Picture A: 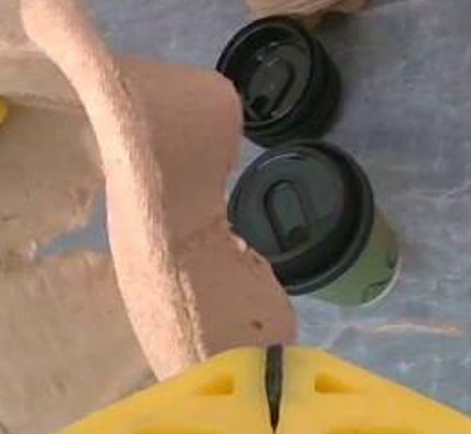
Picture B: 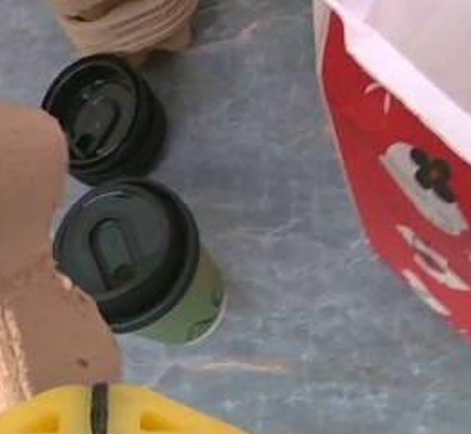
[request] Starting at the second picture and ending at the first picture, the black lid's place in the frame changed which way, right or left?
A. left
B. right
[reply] B
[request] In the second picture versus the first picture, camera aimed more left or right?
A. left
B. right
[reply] B
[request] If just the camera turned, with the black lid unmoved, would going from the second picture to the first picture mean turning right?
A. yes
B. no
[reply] B
